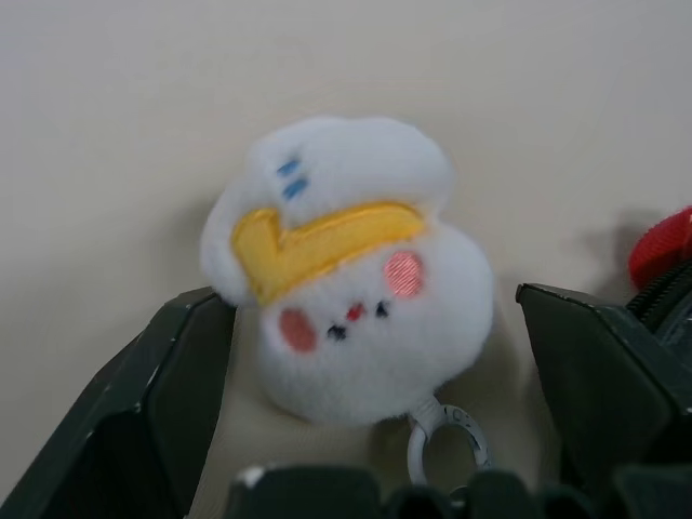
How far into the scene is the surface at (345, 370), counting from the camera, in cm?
Approx. 8.5 cm
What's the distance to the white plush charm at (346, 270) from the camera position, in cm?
Approx. 8.5 cm
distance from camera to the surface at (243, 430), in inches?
Approx. 3.8 in
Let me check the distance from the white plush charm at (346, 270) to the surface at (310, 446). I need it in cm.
Approx. 4.3 cm
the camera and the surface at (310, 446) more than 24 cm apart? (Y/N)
N
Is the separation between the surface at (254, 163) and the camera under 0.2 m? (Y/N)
Y
